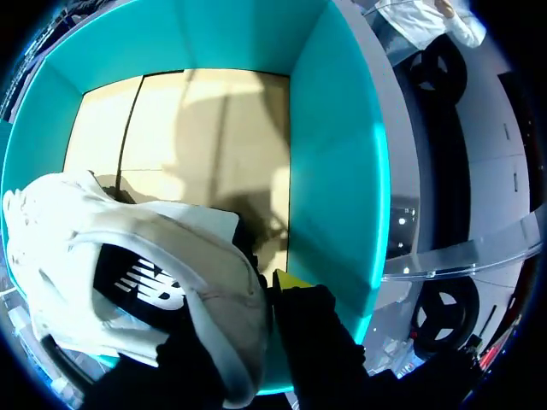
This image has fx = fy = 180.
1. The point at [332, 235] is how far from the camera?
11 centimetres
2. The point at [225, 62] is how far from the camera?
17 centimetres
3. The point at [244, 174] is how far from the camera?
20 centimetres
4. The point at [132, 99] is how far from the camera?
16 centimetres
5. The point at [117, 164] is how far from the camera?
16 centimetres
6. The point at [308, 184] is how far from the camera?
15 centimetres
